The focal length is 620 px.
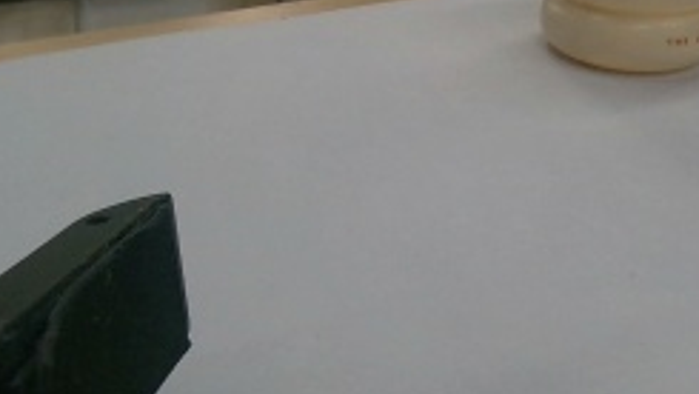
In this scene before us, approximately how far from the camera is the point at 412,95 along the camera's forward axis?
317 mm

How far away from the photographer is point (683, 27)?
30.4 centimetres

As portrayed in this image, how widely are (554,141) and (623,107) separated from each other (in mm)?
54

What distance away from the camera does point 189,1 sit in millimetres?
2939

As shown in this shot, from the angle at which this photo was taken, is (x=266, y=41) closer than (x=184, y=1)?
Yes

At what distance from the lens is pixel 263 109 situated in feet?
1.029

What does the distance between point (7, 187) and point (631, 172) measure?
25.4cm

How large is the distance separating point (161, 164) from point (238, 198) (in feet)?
0.156

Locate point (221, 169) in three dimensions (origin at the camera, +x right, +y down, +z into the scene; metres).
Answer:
(-0.053, -0.011, 0.267)

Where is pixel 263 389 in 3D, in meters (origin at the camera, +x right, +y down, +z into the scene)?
(-0.022, 0.051, 0.168)

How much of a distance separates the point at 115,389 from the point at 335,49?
32.0 cm

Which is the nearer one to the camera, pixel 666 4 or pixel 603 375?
pixel 603 375

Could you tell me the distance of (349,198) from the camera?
0.795 ft

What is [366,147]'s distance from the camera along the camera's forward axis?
276 millimetres

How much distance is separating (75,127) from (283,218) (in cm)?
13.4

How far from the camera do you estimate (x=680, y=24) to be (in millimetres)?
303

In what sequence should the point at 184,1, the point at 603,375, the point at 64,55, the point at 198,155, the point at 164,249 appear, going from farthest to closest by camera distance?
the point at 184,1 > the point at 64,55 > the point at 198,155 > the point at 603,375 > the point at 164,249

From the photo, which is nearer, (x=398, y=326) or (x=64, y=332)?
(x=64, y=332)

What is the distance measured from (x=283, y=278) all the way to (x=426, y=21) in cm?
26.2

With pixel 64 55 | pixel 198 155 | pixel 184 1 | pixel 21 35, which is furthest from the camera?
pixel 184 1

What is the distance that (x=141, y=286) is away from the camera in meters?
0.082

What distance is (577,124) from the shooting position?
282 mm

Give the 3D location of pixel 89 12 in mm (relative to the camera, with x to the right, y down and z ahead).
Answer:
(-1136, -814, 2892)
